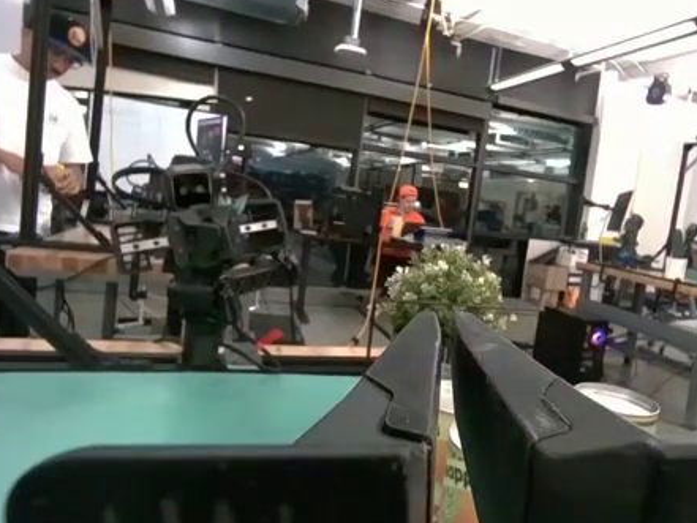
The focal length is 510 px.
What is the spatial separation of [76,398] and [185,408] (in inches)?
4.85

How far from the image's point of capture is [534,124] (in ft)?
16.05

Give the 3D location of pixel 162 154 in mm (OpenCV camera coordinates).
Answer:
(-1458, -850, 4230)

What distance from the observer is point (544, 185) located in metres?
4.96

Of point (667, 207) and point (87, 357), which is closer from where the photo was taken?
point (87, 357)

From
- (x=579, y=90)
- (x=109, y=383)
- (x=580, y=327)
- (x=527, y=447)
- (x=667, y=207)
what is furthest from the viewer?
(x=579, y=90)

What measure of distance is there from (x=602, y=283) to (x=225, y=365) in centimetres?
379.2

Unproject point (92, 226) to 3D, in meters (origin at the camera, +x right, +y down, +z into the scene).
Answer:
(-0.886, -0.122, 1.895)

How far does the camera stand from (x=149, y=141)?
4215mm

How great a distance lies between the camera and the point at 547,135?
492.3cm

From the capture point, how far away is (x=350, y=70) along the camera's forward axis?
4.54m

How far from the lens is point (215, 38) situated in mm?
4291

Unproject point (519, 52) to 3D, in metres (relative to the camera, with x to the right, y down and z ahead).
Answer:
(1.662, -2.032, 4.824)

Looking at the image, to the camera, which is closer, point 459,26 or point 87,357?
point 87,357

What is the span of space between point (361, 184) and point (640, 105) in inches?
106.91

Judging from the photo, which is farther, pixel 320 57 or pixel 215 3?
pixel 320 57

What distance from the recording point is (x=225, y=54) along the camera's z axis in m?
4.32

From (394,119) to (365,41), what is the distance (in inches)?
28.14

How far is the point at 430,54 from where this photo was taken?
4.65m

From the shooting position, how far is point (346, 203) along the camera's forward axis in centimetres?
422.6

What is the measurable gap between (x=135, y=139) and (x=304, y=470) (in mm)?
4578

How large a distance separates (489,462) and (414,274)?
555 millimetres

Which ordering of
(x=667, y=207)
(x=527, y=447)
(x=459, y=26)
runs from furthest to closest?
1. (x=459, y=26)
2. (x=667, y=207)
3. (x=527, y=447)
